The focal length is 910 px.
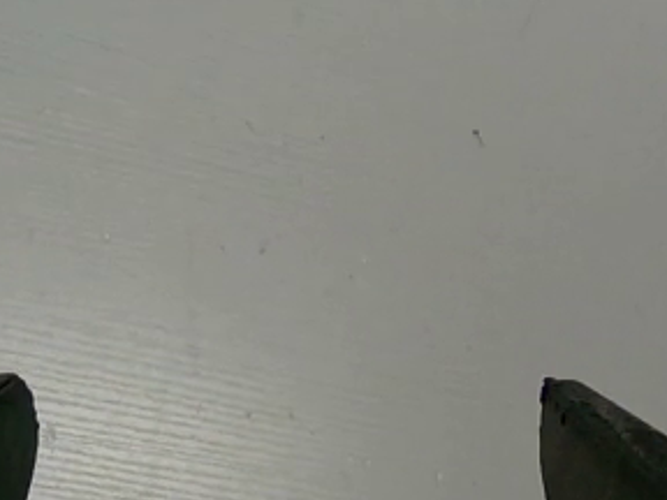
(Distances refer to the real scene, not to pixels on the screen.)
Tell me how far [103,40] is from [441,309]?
0.195 metres

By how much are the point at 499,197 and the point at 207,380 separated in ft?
0.605

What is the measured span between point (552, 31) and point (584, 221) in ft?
0.378

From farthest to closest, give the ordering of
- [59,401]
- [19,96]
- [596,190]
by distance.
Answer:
1. [596,190]
2. [19,96]
3. [59,401]

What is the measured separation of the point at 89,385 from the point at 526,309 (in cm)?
21.6

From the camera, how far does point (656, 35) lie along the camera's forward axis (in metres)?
0.560

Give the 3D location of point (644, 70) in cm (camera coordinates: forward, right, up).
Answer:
(54.5, 18.4, 10.6)

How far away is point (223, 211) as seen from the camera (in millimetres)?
399

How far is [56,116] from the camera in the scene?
0.381 metres

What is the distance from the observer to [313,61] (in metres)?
0.447

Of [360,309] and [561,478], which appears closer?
[561,478]

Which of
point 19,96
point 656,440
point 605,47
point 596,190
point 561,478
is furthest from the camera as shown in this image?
point 605,47

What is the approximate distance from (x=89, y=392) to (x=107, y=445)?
0.022 meters

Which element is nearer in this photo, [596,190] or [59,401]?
[59,401]

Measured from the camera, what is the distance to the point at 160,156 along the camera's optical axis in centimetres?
39.5

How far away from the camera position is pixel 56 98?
384 mm

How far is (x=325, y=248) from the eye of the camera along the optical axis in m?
0.414

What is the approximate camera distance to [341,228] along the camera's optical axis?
42.1cm

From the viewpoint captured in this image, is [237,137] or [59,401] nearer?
[59,401]

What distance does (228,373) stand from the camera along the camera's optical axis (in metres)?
0.374

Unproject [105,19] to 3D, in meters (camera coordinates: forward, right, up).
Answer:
(0.407, -0.101, 0.102)

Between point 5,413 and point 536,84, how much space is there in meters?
0.419

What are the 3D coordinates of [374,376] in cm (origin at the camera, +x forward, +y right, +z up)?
(40.2, 1.8, -5.6)
